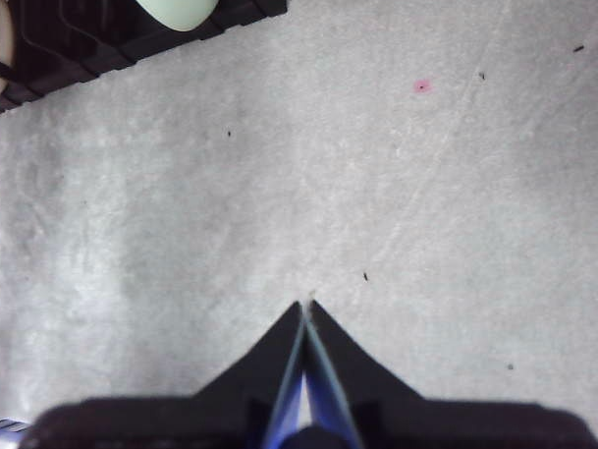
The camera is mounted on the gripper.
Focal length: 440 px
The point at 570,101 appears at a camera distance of two hundred fifty-three millimetres.
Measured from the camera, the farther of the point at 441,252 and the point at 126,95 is the point at 126,95.
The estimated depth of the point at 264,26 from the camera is three hundred fifty-seven millimetres.
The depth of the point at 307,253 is three hundred thirty-one millimetres.
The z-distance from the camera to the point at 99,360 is four hundred thirty-three millimetres.
